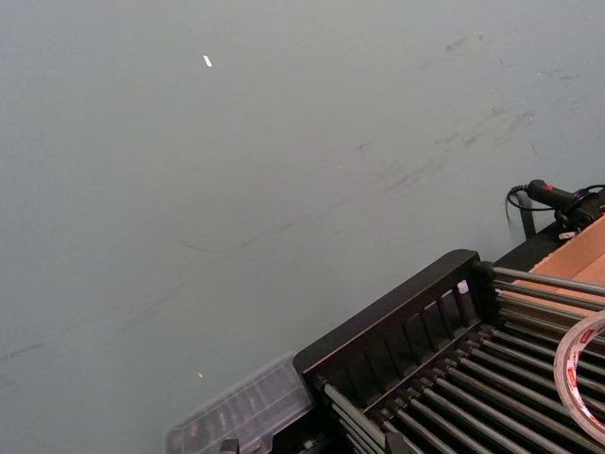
Compare the surface at 460,45 with the surface at 192,198: which one is closer to the camera?
1. the surface at 192,198 2. the surface at 460,45
Answer: 1
Find the difference in distance from the camera, the surface at 413,133 versus the surface at 462,293.
1. 1.5 centimetres 2. 7.3 centimetres 3. 15.7 centimetres 4. 3.3 centimetres
Answer: 2
closer one? the surface at 579,147 / the surface at 349,28
1. the surface at 579,147 2. the surface at 349,28
Answer: 2
From this vantage point, how far off is the surface at 255,142?
1. 41.3 centimetres 2. 89.9 centimetres
Answer: 1
